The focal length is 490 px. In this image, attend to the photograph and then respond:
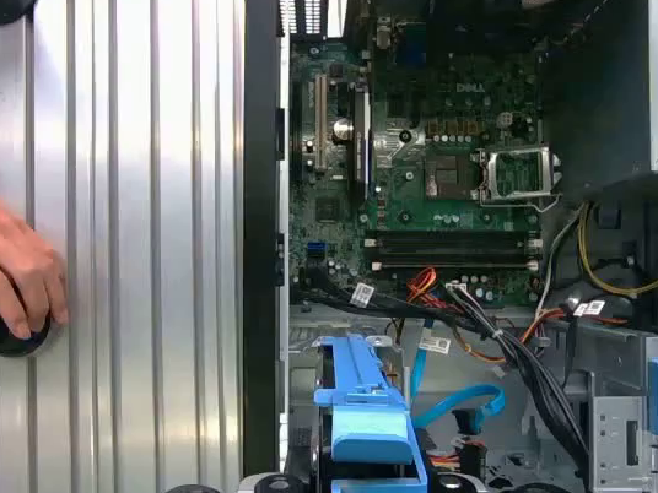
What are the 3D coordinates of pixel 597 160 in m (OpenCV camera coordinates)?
(0.205, -0.066, 0.373)

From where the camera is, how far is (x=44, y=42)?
0.47 metres

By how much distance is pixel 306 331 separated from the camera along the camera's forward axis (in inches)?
17.68

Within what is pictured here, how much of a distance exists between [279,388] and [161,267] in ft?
0.73

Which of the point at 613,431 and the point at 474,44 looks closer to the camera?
the point at 613,431

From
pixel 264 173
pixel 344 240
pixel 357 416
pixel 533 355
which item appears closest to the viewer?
pixel 357 416

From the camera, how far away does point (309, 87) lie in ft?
1.47

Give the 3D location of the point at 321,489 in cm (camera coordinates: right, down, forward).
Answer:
(-0.2, 5.6, 11.0)

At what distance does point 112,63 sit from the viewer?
1.527ft

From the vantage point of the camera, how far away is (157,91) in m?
0.47

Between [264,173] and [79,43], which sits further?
[79,43]

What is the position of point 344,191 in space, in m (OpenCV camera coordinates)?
(0.014, -0.049, 0.448)

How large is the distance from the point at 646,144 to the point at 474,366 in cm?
23.8

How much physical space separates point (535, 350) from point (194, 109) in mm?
382

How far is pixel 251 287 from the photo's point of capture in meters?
0.28

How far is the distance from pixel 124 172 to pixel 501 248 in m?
0.36

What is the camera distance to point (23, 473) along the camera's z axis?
17.47 inches

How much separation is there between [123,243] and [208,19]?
0.23 m

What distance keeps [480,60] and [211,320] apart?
350mm

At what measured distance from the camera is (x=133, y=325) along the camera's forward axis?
453 mm

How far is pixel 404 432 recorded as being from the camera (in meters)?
0.11

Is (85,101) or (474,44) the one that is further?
(85,101)

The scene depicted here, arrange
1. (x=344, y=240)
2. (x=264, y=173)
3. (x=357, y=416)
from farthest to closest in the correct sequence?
(x=344, y=240)
(x=264, y=173)
(x=357, y=416)
